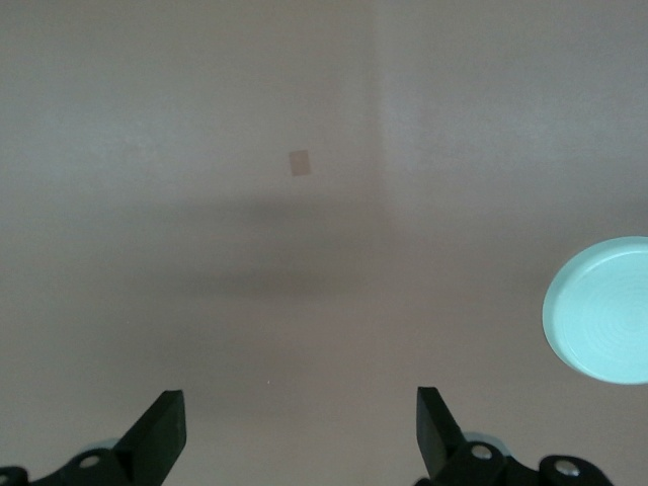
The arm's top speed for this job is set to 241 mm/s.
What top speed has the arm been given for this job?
The arm's top speed is set to 241 mm/s.
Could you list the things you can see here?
A pale turquoise plate, black gripper fingers, a small tan square
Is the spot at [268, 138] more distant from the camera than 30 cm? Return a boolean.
True
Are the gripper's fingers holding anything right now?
No, the gripper's fingers are empty.
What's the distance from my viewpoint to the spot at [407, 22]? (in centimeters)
42.9 cm.
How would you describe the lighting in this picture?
Dim and uneven, with soft shadows
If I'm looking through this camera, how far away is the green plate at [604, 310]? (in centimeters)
44.2 cm.
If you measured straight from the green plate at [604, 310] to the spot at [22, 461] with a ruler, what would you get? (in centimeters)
89.8 cm.
